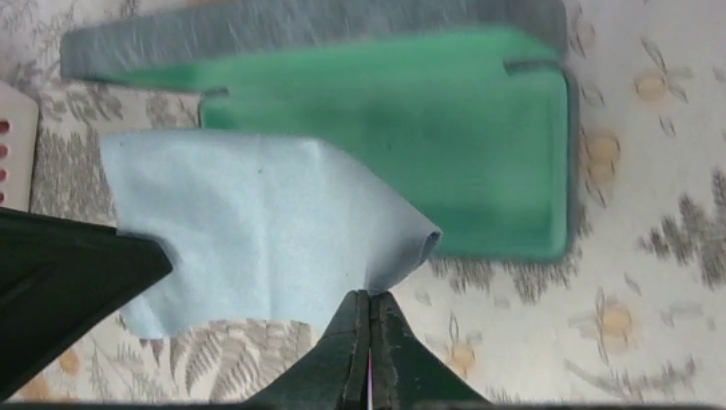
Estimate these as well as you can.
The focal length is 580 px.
> How far is it from the cloth @ (x=258, y=229) over to the point at (x=209, y=290)?
3.4 cm.
> How far is the cloth @ (x=258, y=229) from me, looking through this camera?
17.8 cm.
> Does the camera see the point at (x=106, y=354) at a greater distance than the point at (x=333, y=178)? Write 1 for yes and 0 for no.
1
> In the actual world, the point at (x=106, y=354) is how far from the point at (x=333, y=178)?
26.2 cm.
> How far does the camera sit from the point at (x=12, y=218)?
17.1 cm.
> What's the depth to the point at (x=20, y=269)?
16.6 cm.
